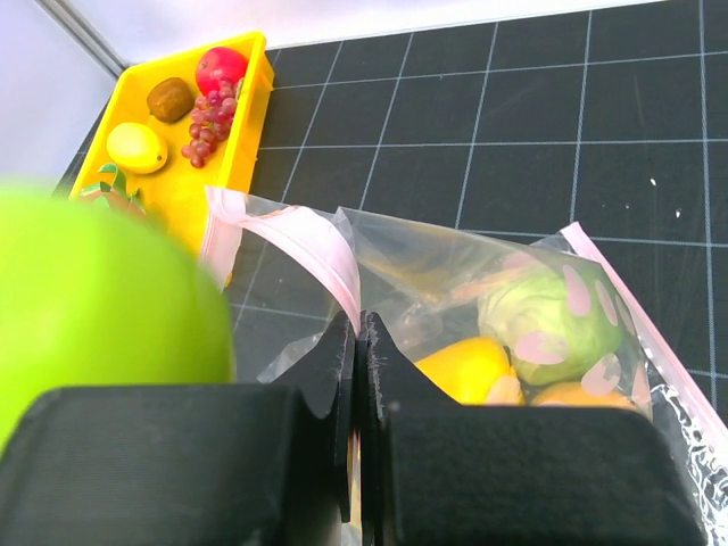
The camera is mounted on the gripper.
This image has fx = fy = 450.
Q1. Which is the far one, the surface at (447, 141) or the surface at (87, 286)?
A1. The surface at (447, 141).

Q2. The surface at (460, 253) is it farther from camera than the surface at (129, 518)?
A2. Yes.

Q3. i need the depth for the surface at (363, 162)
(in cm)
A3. About 51.8 cm.

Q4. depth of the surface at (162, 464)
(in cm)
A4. About 3.1 cm.

